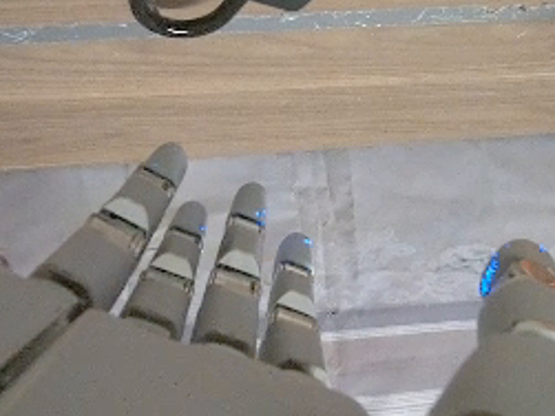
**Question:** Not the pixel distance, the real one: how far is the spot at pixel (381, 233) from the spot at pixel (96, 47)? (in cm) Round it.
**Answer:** Approximately 37 cm.

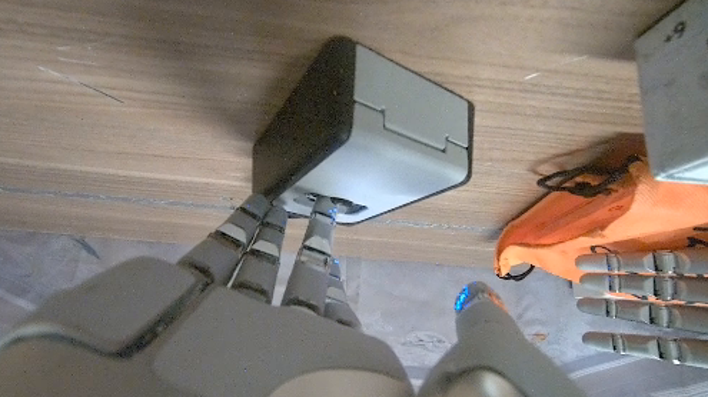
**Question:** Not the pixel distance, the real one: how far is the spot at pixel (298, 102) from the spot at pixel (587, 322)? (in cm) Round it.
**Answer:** Approximately 86 cm.

